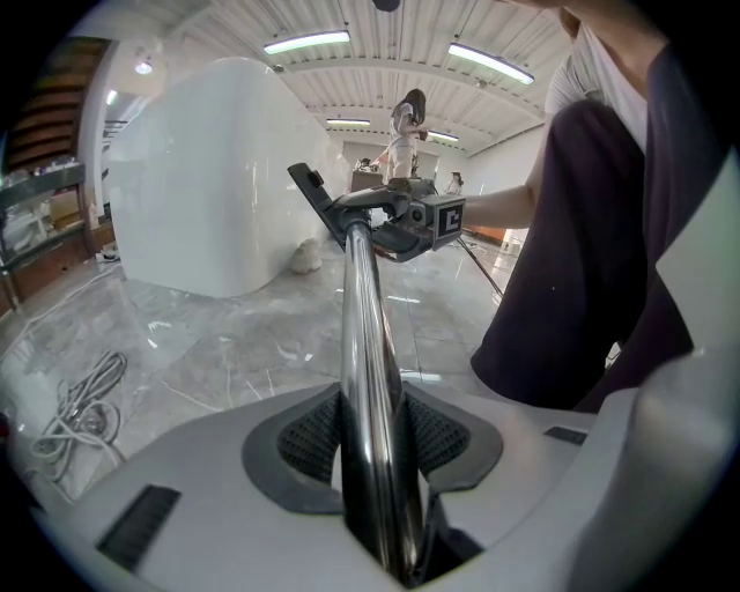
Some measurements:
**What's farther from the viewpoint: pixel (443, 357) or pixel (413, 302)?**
It would be pixel (413, 302).

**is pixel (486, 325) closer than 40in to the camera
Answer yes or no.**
Yes.

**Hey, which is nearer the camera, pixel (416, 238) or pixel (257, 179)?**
Should be pixel (416, 238).

